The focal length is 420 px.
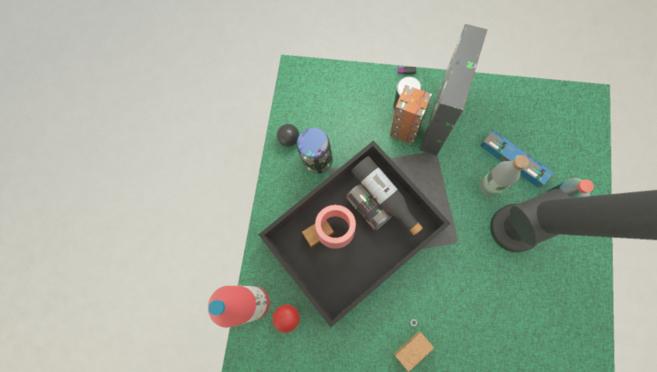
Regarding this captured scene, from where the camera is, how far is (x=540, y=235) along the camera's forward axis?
2.958 ft

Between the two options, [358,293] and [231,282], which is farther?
[231,282]

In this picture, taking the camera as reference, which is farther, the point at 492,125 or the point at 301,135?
the point at 492,125

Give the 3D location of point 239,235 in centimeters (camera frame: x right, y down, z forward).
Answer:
(-43.6, 24.0, 203.0)

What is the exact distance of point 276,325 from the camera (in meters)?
1.055

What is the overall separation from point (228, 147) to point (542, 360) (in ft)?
5.417

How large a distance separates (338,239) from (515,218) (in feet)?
1.377

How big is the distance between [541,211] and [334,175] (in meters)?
0.503

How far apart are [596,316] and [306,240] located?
0.769 meters

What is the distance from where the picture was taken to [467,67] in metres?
0.912

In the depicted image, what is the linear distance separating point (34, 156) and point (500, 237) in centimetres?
232.0

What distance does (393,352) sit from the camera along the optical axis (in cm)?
107.2

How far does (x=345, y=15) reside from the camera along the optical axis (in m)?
2.286

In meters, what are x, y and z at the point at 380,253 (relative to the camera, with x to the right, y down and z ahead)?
(0.142, 0.184, 1.131)

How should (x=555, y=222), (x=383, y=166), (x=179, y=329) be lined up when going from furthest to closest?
(x=179, y=329)
(x=383, y=166)
(x=555, y=222)

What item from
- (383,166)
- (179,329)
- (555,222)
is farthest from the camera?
(179,329)

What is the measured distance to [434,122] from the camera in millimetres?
995

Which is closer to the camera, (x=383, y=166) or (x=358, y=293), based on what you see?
(x=358, y=293)

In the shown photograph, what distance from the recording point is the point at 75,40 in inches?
93.26

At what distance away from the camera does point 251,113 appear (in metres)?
2.183

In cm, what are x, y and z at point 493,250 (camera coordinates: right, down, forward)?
(44.3, 17.3, 111.6)

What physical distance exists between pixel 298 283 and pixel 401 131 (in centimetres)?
49.1

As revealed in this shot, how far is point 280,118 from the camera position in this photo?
1251 millimetres
